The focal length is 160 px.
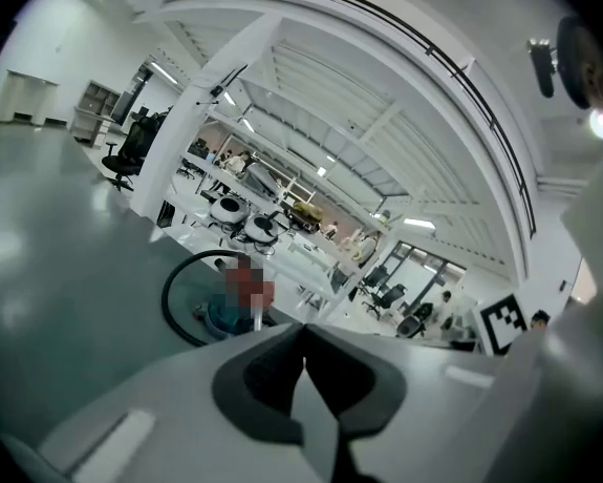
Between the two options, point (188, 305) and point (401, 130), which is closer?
point (188, 305)

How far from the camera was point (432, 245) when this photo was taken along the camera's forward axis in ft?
13.594

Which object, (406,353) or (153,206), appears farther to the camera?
(153,206)

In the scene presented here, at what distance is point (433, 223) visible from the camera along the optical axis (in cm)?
280.6

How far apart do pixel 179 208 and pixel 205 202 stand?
420 millimetres

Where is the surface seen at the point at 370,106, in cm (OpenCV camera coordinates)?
(96.5, -188.2, 171.0)

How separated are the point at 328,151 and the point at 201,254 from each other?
5.356 feet

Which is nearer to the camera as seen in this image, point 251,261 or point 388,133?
point 251,261

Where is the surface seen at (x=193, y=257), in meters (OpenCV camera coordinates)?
(-0.666, 0.098, 0.856)

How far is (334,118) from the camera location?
250.2cm

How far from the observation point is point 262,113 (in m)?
1.512

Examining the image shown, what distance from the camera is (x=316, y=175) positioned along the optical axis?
1159 millimetres

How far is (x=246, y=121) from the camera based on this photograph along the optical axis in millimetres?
4193

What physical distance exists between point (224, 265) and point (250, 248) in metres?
0.462

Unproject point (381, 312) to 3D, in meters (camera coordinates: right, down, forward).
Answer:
(2.253, 1.989, 3.946)

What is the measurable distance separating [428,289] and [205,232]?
5480 mm

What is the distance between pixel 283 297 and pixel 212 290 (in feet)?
3.081

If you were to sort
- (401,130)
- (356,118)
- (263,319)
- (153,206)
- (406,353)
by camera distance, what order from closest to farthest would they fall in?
(406,353), (263,319), (153,206), (401,130), (356,118)

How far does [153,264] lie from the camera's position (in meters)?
0.871

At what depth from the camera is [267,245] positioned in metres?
1.450

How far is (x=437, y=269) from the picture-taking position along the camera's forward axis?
375.0 centimetres

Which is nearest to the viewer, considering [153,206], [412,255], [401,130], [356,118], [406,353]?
[406,353]

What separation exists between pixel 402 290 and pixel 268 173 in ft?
14.299
